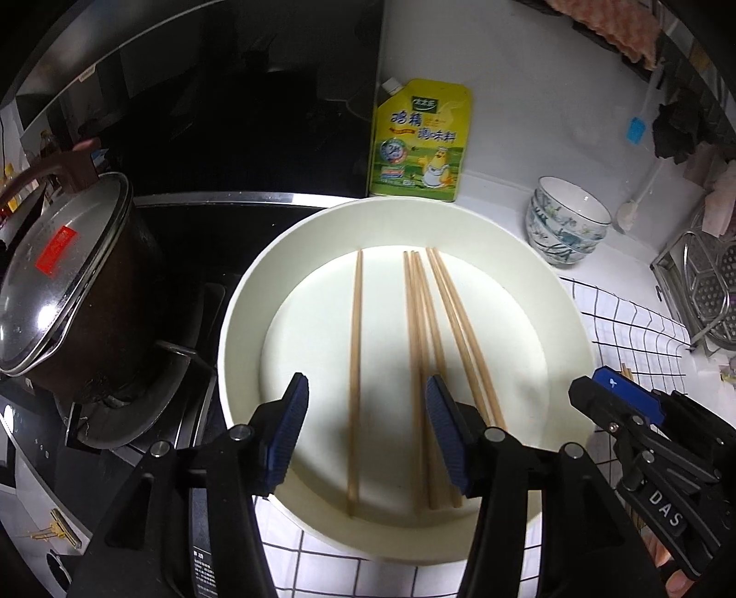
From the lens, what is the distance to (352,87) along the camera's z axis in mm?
228

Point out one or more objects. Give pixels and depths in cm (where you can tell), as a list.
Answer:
- lidded dark pot [69, 285]
- large cream plate [568, 322]: 21.1 cm
- lone chopstick [355, 368]: 22.3 cm
- yellow seasoning pouch [421, 143]: 32.8 cm
- metal rack [709, 285]

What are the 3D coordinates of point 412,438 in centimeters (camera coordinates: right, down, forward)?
(3.4, 9.9, 19.6)

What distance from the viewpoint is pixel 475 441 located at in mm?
73

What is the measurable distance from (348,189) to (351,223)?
11.7 centimetres

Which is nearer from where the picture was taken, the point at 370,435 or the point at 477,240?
the point at 370,435

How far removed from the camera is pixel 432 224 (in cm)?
27.1

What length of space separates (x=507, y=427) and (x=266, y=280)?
23.4cm

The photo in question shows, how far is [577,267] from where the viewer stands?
0.352 m

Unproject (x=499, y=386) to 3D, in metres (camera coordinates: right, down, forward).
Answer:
(0.116, 0.069, 0.223)

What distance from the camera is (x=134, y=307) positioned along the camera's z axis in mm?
154

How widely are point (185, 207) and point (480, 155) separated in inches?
17.87

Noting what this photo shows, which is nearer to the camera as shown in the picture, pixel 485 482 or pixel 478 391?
pixel 485 482

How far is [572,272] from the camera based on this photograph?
0.343m

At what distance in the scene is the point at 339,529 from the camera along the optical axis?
0.130 m

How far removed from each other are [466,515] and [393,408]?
0.106 meters

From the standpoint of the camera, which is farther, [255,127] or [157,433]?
[255,127]

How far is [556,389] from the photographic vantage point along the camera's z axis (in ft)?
0.695
